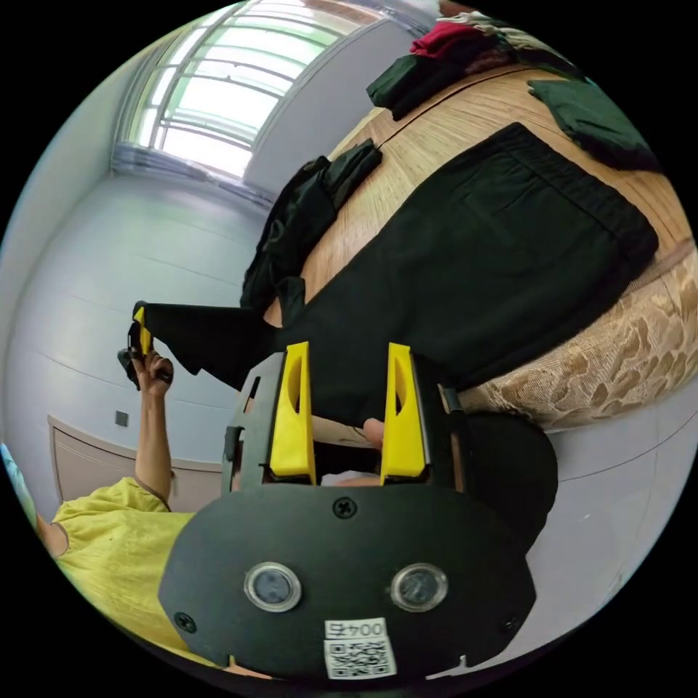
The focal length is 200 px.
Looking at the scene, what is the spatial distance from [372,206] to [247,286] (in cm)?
92.6

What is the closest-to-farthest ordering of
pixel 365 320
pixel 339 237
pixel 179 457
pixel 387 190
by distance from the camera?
pixel 365 320 → pixel 387 190 → pixel 339 237 → pixel 179 457

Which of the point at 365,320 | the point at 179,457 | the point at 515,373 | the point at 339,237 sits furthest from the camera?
the point at 179,457

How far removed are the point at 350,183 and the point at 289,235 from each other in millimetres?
322

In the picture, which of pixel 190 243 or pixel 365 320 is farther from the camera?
pixel 190 243

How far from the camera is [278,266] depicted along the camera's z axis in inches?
32.53

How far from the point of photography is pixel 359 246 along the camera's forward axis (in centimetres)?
48.1

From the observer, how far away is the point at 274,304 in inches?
40.72

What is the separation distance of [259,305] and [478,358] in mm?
1133

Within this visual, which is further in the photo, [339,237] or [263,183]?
[263,183]

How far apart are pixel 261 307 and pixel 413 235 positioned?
1.012 m

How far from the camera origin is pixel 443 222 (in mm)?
229

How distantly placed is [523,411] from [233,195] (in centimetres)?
302.2

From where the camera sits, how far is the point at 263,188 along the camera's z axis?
5.932 ft

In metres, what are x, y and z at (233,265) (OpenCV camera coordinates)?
(-1.315, -0.995, 1.956)

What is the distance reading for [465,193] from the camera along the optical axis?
7.79 inches

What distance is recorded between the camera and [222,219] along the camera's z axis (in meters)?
1.843

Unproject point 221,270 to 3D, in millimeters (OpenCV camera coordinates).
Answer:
(-1399, -897, 1859)

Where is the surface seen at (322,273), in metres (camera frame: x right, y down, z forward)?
(-0.083, -0.258, 0.624)

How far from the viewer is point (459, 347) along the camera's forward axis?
20.3 centimetres

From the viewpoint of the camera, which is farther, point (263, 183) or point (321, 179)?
point (263, 183)

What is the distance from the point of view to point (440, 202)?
23.4 centimetres

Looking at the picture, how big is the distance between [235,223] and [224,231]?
20.5 centimetres
